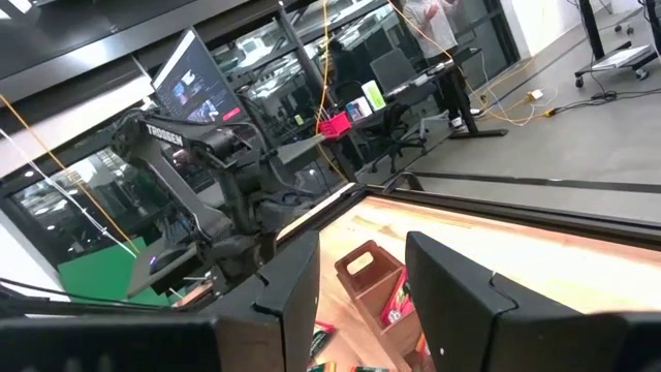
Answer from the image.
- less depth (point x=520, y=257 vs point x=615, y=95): point x=520, y=257
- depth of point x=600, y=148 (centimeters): 207
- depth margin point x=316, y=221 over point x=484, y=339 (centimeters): 78
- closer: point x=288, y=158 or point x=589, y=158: point x=288, y=158
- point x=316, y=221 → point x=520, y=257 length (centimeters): 51
